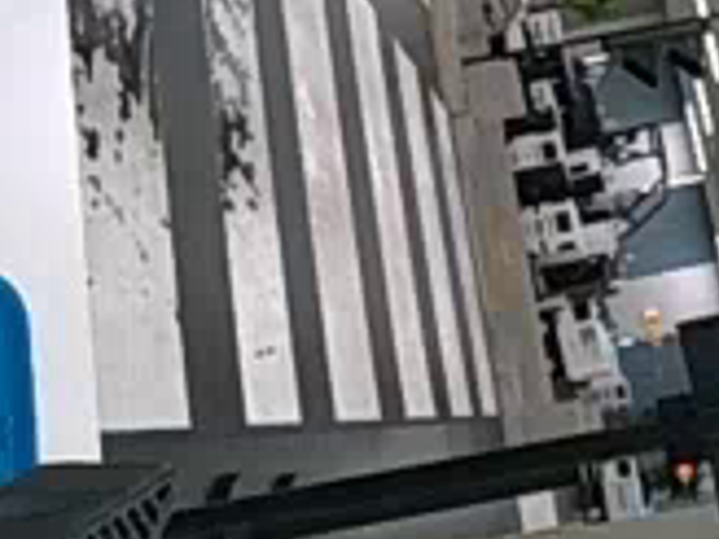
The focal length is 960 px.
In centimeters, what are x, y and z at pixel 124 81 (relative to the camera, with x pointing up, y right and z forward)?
(46.8, -56.6, 243.9)

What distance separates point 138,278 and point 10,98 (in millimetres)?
1723

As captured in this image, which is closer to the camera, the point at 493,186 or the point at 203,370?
the point at 203,370

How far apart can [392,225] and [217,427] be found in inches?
91.12

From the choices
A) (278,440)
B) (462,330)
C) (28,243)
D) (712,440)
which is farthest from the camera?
(462,330)

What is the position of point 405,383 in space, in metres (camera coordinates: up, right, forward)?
(-0.519, 0.225, 4.442)

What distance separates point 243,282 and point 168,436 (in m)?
0.665

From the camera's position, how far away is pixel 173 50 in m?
2.725

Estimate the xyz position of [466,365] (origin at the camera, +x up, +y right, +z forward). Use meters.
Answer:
(-0.592, 0.676, 5.913)

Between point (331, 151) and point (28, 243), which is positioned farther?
point (331, 151)

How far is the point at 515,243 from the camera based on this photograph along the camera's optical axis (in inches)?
301.65

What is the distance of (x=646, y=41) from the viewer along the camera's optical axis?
23.237 ft

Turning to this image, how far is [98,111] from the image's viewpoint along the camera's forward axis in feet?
7.519

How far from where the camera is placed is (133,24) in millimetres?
2527

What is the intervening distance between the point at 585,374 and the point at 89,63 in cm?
793.0

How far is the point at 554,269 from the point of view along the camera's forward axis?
9562 millimetres

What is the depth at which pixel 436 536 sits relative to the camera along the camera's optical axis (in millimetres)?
4382

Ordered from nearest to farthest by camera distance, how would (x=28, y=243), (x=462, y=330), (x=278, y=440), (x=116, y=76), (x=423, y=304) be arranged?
(x=28, y=243)
(x=116, y=76)
(x=278, y=440)
(x=423, y=304)
(x=462, y=330)

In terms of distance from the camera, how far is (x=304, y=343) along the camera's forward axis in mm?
3281

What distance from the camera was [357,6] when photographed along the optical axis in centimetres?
490.0

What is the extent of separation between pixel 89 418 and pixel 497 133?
290.99 inches

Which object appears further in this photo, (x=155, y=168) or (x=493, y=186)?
(x=493, y=186)

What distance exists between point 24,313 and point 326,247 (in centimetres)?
323.6
